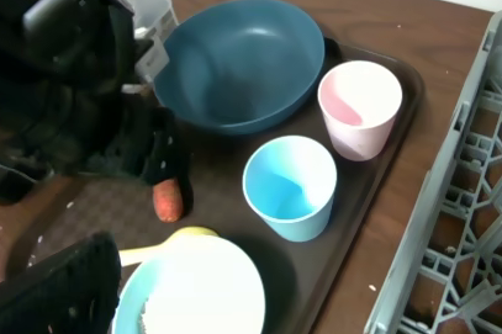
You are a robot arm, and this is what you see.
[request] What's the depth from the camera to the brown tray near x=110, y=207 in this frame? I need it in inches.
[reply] ~16.3 inches
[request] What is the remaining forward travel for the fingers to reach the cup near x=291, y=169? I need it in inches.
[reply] ~9.4 inches
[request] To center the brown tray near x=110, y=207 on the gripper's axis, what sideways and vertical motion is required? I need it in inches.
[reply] left 8.2 inches, down 7.3 inches
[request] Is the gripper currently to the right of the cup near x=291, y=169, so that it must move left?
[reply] yep
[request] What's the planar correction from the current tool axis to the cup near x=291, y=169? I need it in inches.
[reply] left 0.7 inches, down 4.8 inches
